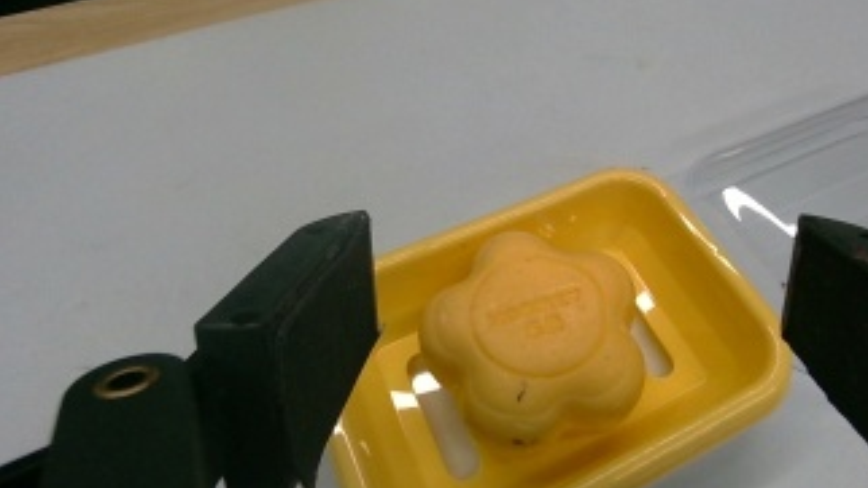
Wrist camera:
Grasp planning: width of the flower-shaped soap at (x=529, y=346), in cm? Approximately 5.8 centimetres.
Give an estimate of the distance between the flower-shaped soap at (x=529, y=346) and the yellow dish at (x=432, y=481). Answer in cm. Looks like 5.4 centimetres.
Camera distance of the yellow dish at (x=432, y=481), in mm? Roughly 172 millimetres from the viewpoint.
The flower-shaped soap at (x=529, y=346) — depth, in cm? I'd estimate 15.5 centimetres.
